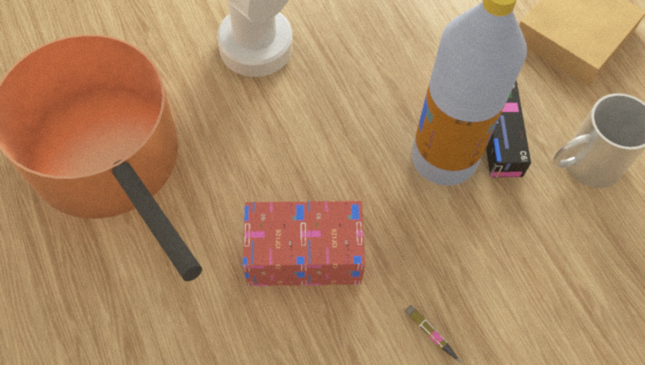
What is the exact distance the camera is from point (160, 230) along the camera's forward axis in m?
0.732

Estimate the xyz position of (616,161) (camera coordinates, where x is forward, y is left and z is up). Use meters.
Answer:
(0.851, -0.353, 0.025)

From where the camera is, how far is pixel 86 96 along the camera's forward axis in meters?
0.960

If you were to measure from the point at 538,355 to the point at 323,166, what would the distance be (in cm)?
34.8

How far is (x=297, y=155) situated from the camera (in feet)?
3.047

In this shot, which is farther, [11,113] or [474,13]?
[11,113]

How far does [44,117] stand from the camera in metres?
0.938

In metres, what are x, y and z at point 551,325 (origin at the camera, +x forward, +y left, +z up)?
(0.832, -0.269, -0.167)

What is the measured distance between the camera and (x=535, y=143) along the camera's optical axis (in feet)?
3.095

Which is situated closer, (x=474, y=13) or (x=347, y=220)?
(x=474, y=13)

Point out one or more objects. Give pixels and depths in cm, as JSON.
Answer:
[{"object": "box", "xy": [303, 243], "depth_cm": 79.7}, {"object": "marker", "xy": [430, 331], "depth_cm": 81.4}]

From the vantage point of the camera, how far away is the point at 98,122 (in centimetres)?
94.1

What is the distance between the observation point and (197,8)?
3.401 feet

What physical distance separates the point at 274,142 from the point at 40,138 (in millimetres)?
306

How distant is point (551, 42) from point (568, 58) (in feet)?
0.102

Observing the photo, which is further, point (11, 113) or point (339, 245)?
point (11, 113)

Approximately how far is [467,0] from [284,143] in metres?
0.364

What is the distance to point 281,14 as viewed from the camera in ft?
3.258
